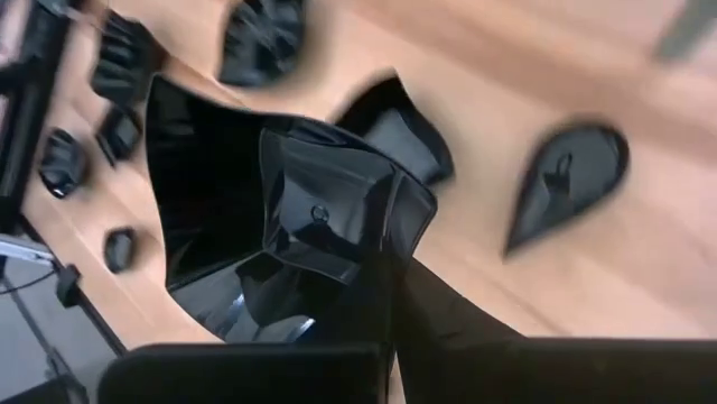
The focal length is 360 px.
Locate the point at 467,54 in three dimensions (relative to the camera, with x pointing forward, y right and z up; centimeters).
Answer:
(24.8, 7.7, 10.2)

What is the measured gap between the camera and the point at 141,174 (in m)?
0.41

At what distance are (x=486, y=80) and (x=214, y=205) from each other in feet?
0.64

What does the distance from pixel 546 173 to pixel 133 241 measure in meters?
0.43

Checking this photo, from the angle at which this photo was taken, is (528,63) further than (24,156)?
No

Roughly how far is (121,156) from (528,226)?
43.1cm

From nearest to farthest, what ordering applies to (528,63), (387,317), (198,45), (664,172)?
(387,317) → (664,172) → (528,63) → (198,45)

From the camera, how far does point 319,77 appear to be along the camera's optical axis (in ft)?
0.99

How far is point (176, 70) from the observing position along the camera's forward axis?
38.1 cm

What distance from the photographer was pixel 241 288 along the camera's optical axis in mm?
140

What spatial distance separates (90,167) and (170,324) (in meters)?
0.23

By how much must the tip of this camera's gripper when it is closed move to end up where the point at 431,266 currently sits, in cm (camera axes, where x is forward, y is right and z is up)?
(15.3, 4.4, -2.6)

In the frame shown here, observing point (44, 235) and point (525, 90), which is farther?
point (44, 235)

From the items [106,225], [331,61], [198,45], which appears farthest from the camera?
[106,225]

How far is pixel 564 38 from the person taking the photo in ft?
0.73

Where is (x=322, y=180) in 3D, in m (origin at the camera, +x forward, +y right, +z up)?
(0.126, -0.012, 0.008)

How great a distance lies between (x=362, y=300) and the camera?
0.238 feet

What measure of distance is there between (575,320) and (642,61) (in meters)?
0.16

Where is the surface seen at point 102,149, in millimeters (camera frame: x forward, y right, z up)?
(429, -302, 65)

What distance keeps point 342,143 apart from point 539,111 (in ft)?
0.55

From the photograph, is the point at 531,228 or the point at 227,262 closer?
the point at 227,262

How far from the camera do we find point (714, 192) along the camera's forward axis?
19.1cm

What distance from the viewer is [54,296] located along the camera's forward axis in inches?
20.45

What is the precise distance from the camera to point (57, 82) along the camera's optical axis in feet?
1.59

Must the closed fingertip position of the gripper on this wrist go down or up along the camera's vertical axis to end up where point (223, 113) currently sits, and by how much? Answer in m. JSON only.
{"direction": "up", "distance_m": 0.051}

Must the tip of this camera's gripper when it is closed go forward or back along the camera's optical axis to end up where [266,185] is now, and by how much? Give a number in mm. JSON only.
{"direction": "forward", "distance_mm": 29}

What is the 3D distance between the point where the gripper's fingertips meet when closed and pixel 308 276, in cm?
3.9
